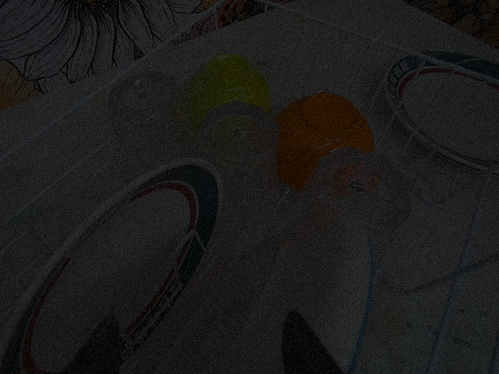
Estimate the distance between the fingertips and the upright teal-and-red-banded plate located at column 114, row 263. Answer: 9.7 centimeters
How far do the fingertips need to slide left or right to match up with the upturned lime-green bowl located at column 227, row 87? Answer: 3.1 centimeters right
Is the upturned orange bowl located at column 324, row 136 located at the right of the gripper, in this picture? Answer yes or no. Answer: Yes
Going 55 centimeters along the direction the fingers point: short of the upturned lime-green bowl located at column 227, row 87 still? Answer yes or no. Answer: No
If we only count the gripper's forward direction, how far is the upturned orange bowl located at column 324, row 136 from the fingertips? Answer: 21.3 centimeters
